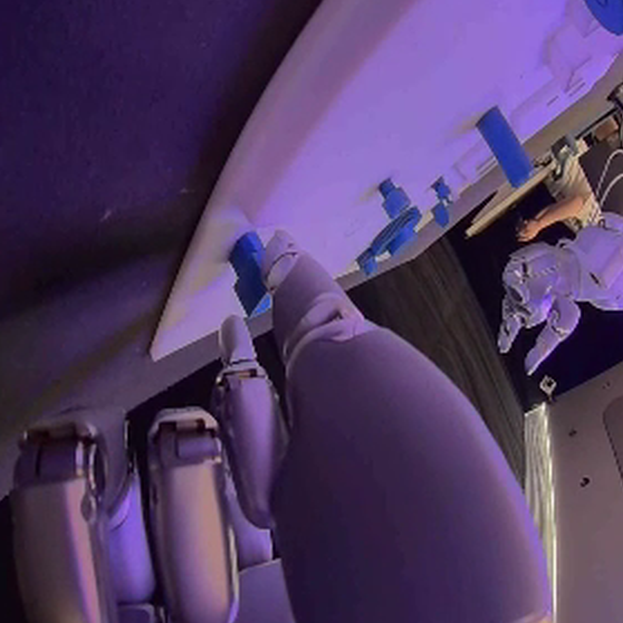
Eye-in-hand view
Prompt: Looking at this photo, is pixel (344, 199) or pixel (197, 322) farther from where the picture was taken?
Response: pixel (197, 322)

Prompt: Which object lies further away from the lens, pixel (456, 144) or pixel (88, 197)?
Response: pixel (456, 144)

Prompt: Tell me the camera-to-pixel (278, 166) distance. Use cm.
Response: about 8.8 cm

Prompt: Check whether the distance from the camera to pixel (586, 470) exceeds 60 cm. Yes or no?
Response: yes

